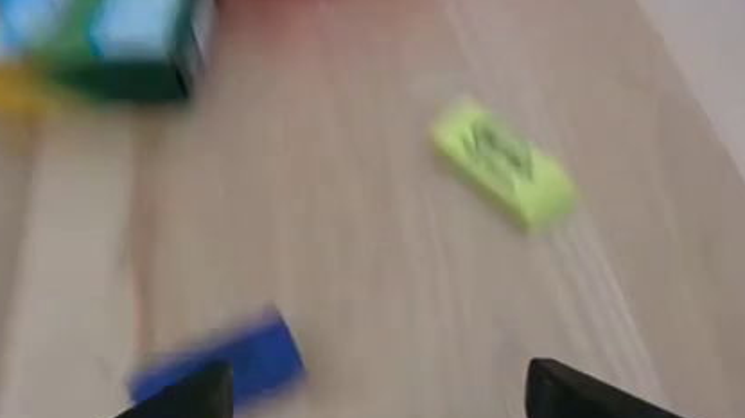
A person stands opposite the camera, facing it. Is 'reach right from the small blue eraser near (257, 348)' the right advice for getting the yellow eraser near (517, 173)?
No

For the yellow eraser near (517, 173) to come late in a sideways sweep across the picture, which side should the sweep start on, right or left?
Left

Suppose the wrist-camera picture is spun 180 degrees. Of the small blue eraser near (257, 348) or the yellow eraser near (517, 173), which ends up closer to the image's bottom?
The yellow eraser

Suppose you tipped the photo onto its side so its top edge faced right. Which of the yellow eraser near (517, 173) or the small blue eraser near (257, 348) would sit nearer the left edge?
The small blue eraser

